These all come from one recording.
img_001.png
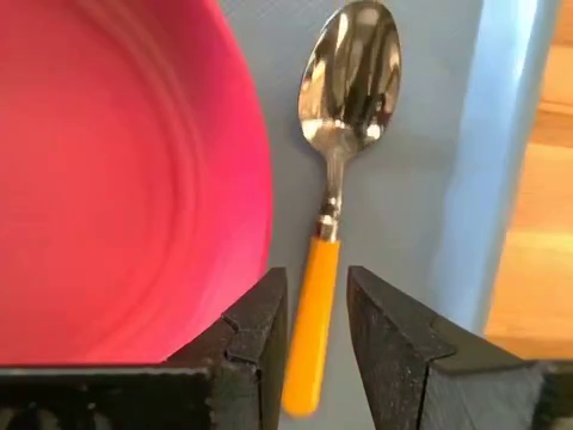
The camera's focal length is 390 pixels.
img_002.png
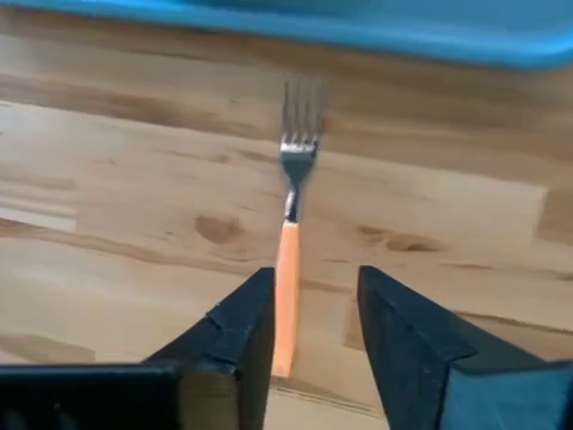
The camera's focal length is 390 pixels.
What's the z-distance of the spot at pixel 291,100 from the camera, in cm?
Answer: 24.9 cm
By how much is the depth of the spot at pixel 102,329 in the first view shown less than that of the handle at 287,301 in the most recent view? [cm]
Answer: 9.7 cm
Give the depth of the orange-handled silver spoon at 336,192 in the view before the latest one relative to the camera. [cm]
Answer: 17.5 cm
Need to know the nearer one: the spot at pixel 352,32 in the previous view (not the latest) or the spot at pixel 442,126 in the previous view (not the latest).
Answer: The spot at pixel 352,32 in the previous view (not the latest)
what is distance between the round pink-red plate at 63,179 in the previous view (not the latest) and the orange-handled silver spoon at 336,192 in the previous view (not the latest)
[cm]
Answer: 11.7 cm
